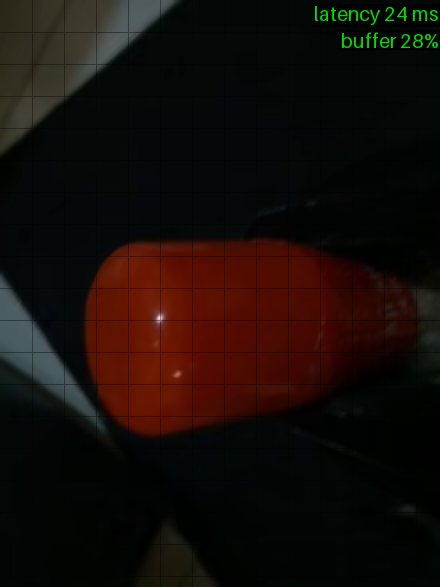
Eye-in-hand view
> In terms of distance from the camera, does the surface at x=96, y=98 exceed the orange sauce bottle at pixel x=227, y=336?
yes
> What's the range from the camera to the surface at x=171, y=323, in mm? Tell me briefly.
Estimated at 62 millimetres.
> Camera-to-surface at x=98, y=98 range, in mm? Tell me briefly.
Approximately 680 millimetres.
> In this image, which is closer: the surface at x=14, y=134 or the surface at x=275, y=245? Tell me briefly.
the surface at x=275, y=245
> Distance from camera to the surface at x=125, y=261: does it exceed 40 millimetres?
yes
